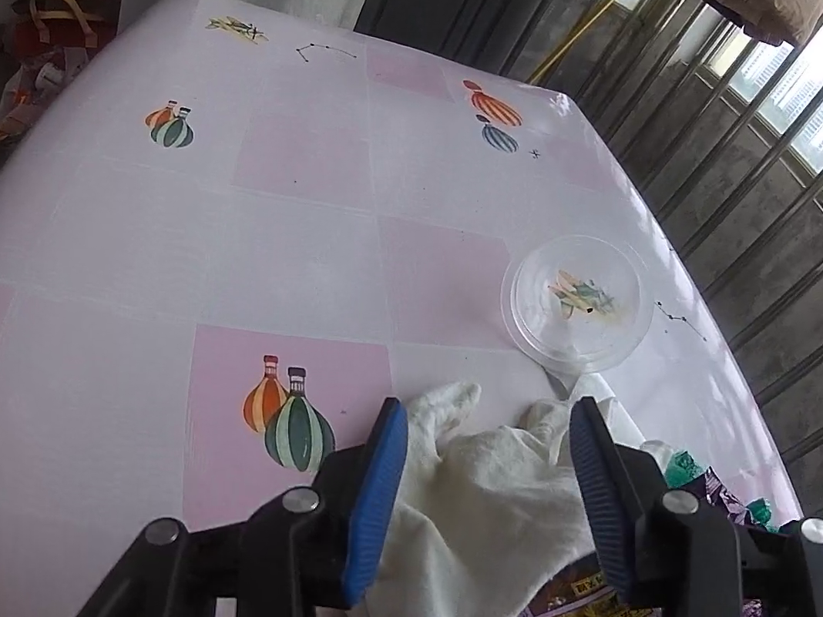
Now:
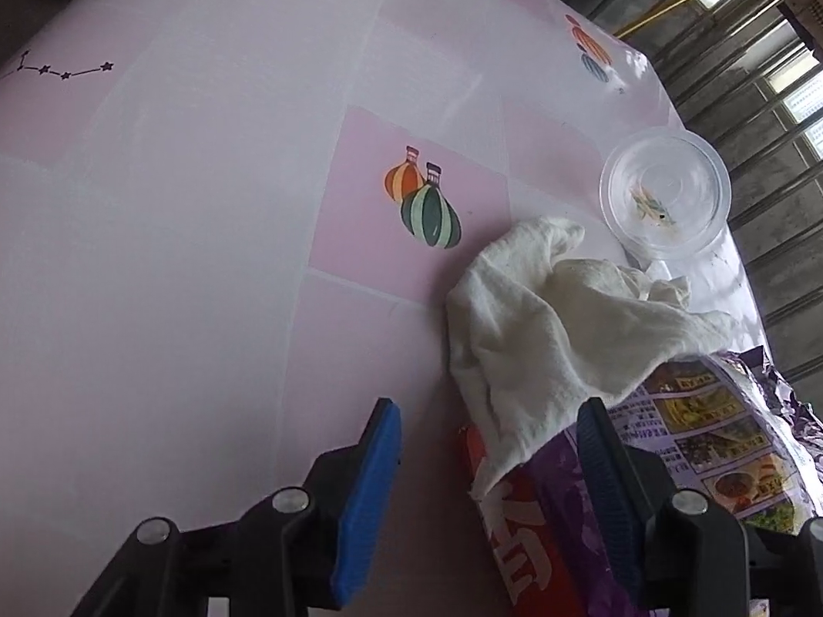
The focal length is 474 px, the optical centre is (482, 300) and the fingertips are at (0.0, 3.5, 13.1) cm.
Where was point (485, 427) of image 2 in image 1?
out of view
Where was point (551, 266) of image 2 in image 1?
[439, 455]
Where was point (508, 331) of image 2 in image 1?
[390, 555]
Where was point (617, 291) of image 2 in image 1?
[514, 470]
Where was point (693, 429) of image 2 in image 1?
out of view
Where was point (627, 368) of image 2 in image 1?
[511, 590]
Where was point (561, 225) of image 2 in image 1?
[446, 399]
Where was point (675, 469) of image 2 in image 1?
out of view
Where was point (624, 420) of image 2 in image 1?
out of view
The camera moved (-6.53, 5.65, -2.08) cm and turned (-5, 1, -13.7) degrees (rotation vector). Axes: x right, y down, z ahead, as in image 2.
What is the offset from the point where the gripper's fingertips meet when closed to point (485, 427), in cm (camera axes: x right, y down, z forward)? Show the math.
Same point in image 1: out of view, so can't triangulate
Estimated depth: about 14.4 cm
Right of the camera = (x - centre x) * depth / focal length = (485 - 482) * 14.4 / 474 = 0.1 cm
Down from the camera = (y - centre y) * depth / focal length = (427 - 300) * 14.4 / 474 = 3.9 cm
From the fingertips = (right, down, depth) - fingertips = (0.1, 3.9, 14.4) - (0.0, 3.5, 13.1) = (0.1, 0.4, 1.3) cm
Would the fingertips close on that exact spot? maybe
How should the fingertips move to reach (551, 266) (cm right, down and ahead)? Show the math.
Same point in image 1: (439, 455)
Lens distortion: small
With the camera's turn undone = (439, 455) rotated by (5, -1, 13.7) degrees = (402, 396)
Disparity in x = 402 - 551 = -149 px
Pixels from centre = 402 - 482 = -80 px
Depth = (focal length * move right - pixels from centre * move ahead) / disparity = (474 * (-6.53) - (-80) * (-2.08)) / (-149) = (-3095.22 - 166.4) / (-149) = -3261.62 / (-149) = 21.9 cm
Right of the camera = (x - centre x) * depth / focal length = (551 - 482) * 21.9 / 474 = 3.2 cm
Down from the camera = (y - centre y) * depth / focal length = (266 - 300) * 21.9 / 474 = -1.6 cm
From the fingertips = (right, down, depth) - fingertips = (3.2, -1.6, 21.9) - (0.0, 3.5, 13.1) = (3.2, -5.1, 8.8) cm
Would the fingertips close on that exact spot? no
